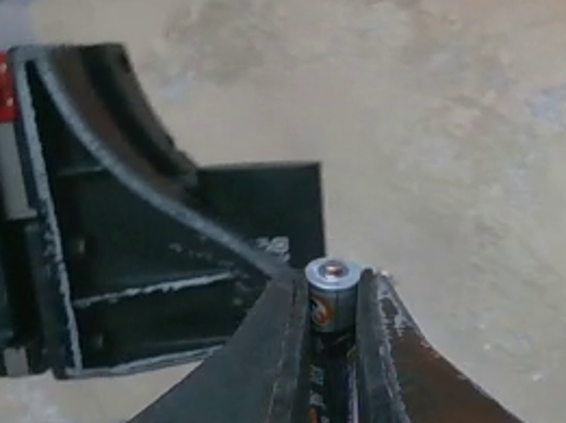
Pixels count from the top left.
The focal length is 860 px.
Q: please estimate depth for pixel <183, 241>
A. 53.5 cm B. 25.8 cm
A: B
Q: What's the camera depth reading for pixel <393, 296>?
A. 26.5 cm B. 13.1 cm
A: B
Q: Along the viewing direction, how far away is pixel <469, 335>?
A. 30.9 cm B. 47.2 cm C. 72.1 cm
A: B
Q: What is the depth value of pixel <296, 352>?
A. 10.7 cm B. 4.2 cm C. 6.7 cm
A: A
Q: How much distance separates the camera from pixel <131, 129>?
A. 28.1 cm B. 15.8 cm C. 8.9 cm
A: A
Q: What's the depth of pixel <237, 400> in this frame?
A. 70.9 cm B. 17.9 cm C. 9.0 cm D. 35.6 cm
A: C
